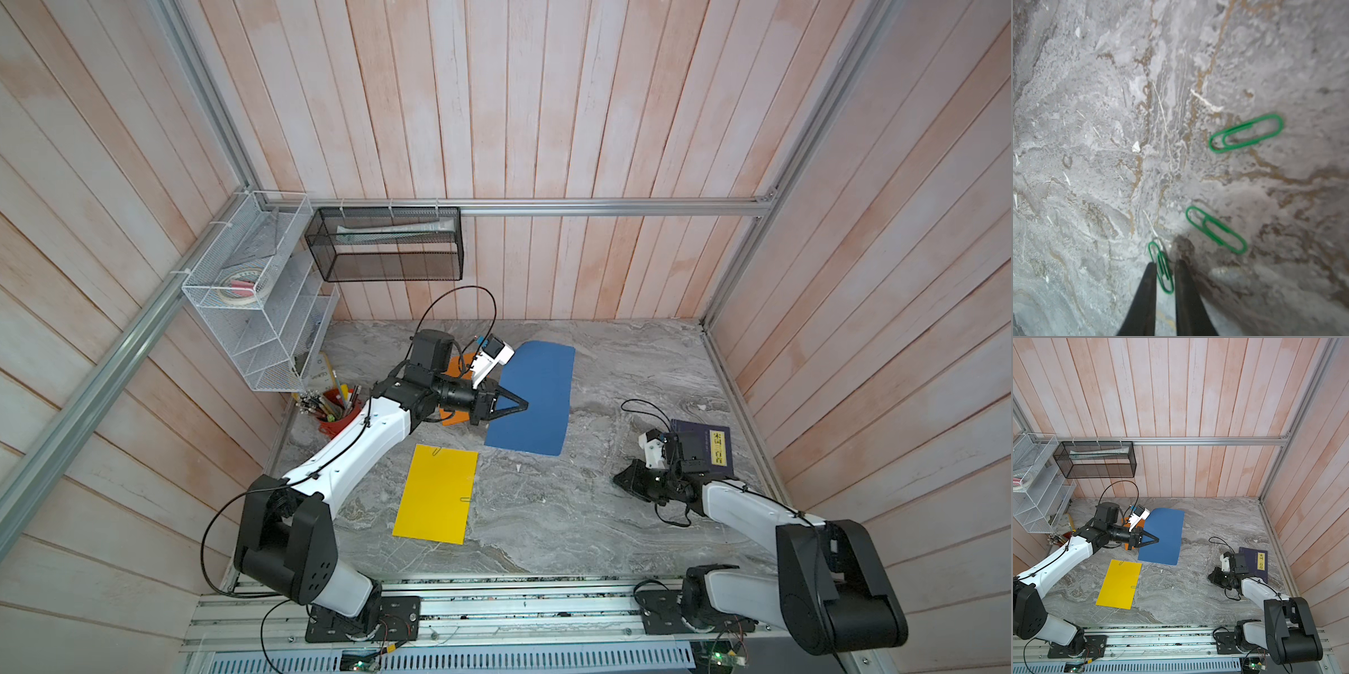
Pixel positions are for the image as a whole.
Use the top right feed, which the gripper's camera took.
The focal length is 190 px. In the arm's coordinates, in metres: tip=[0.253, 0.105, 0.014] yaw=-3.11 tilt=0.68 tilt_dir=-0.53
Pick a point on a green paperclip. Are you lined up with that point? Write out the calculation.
Green paperclip: at (1162, 269)
Going straight down, the gripper lands at: (1176, 265)
Error right in the image ≈ -0.008 m
Error up in the image ≈ -0.005 m
Image right, in the arm's axes = (cos(yaw), sin(yaw)) = (cos(-3.11), sin(-3.11)) = (-1.000, -0.032)
Image up, in the arm's axes = (-sin(yaw), cos(yaw)) = (0.032, -1.000)
Move = error right × image right + error up × image up = -0.008 × (-1.000, -0.032) + (-0.005) × (0.032, -1.000) = (0.008, 0.005) m
New position = tip + move = (0.253, 0.105) + (0.008, 0.005) = (0.261, 0.110) m
Distance to move = √(0.008² + 0.005²) = 0.009 m
Lined up (within 0.02 m)? 0.009 < 0.02, so yes
